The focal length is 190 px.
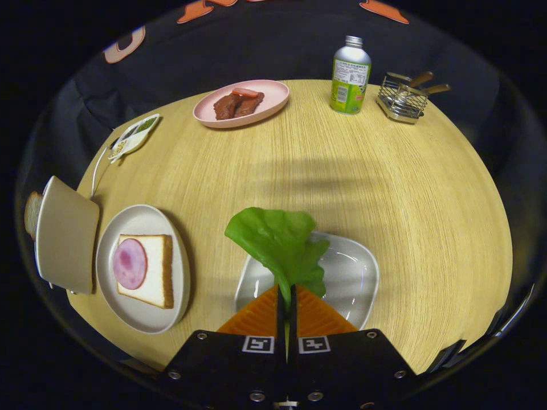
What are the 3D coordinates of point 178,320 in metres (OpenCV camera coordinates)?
(-0.116, 0.152, 0.157)

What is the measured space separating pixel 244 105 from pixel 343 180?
0.258m

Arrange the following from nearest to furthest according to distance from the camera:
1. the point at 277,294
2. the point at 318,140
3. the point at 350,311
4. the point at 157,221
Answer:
the point at 277,294, the point at 350,311, the point at 157,221, the point at 318,140

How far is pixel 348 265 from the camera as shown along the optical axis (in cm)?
17.3

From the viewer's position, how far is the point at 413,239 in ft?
0.583

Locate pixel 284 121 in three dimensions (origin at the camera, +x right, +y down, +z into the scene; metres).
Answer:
(0.017, -0.172, 0.305)

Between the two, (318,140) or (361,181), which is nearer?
(361,181)

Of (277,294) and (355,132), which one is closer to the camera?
(277,294)

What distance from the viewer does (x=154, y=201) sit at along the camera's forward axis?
26.4 centimetres

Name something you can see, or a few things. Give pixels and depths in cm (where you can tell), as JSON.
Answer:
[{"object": "round light wooden table", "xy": [403, 228], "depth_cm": 18.7}, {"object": "beige toaster", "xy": [65, 234]}, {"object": "green lettuce leaf", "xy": [274, 239]}, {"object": "small wire basket", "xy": [403, 102]}, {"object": "small white divided dish", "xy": [134, 136]}, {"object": "white shallow tray", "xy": [354, 279], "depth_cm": 16.5}]

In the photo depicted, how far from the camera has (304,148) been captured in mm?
266

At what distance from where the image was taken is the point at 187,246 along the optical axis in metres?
0.219

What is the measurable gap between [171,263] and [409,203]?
0.321 meters

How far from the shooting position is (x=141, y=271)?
0.594 ft

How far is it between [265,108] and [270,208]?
0.823ft

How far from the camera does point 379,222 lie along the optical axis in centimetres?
19.6

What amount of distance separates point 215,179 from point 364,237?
0.714 ft

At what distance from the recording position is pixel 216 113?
322 mm
